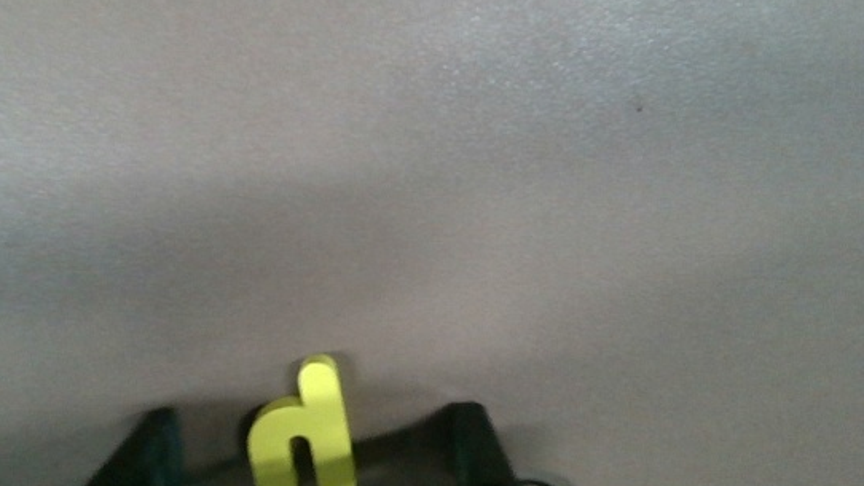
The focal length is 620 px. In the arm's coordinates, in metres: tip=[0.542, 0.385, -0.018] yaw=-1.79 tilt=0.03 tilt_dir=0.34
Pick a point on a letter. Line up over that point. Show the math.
Letter: at (330, 427)
Going straight down, the gripper lands at: (316, 424)
Error right in the image ≈ 0.005 m
Error up in the image ≈ 0.009 m
Image right, in the arm's axes = (cos(yaw), sin(yaw)) = (cos(-1.79), sin(-1.79)) = (-0.217, -0.976)
Image up, in the arm's axes = (-sin(yaw), cos(yaw)) = (0.976, -0.217)
Move = error right * image right + error up * image up = 0.005 * (-0.217, -0.976) + 0.009 * (0.976, -0.217) = (0.008, -0.007) m
Goal = tip + move = (0.542, 0.385) + (0.008, -0.007) = (0.550, 0.378) m
Length of the move = sqrt(0.008^2 + (-0.007)^2) = 0.011 m
Lined up before the move (within 0.02 m)? 0.011 < 0.02, so yes
